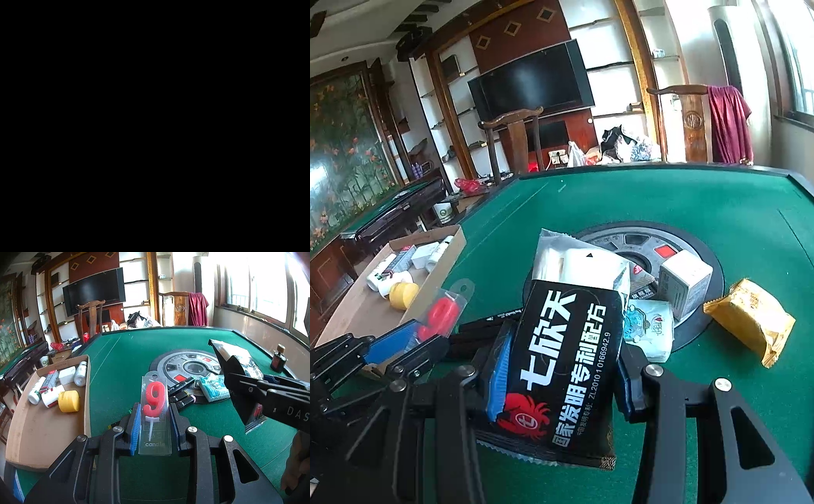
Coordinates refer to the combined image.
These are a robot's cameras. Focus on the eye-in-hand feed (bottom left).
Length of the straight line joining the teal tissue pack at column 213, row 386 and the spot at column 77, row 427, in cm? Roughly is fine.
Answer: Close to 26 centimeters.
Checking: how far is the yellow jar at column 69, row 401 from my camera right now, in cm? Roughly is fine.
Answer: Roughly 17 centimeters.
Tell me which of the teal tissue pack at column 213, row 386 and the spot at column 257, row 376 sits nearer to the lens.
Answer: Looks like the spot at column 257, row 376.
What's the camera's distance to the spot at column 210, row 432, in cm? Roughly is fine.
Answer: That's 16 centimeters.
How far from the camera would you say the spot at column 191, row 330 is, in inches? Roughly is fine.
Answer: Roughly 23 inches from the viewpoint.
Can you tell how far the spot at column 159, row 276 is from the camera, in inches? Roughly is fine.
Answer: It's about 60 inches away.
